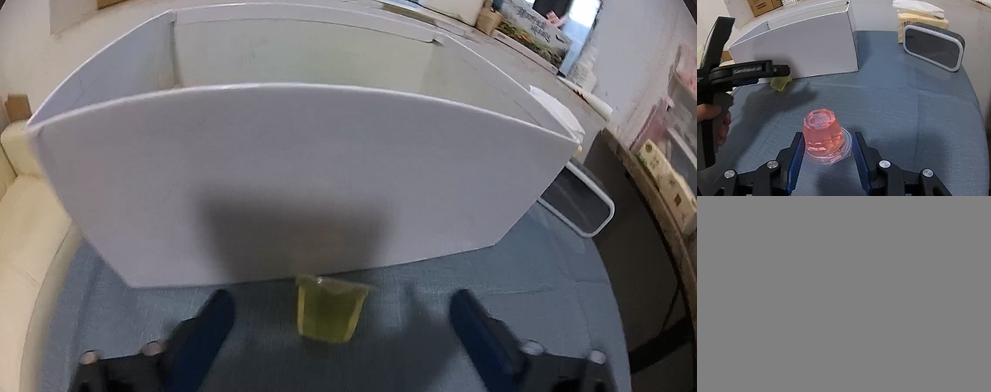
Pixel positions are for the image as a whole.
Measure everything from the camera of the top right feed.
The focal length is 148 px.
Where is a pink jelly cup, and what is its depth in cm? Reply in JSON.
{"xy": [823, 134], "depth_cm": 12.6}
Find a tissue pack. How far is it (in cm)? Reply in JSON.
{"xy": [921, 20], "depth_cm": 25.3}
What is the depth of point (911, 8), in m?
0.25
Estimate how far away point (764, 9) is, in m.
0.81
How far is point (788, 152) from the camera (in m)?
0.09
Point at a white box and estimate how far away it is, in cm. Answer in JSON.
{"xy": [806, 47], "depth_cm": 25.9}
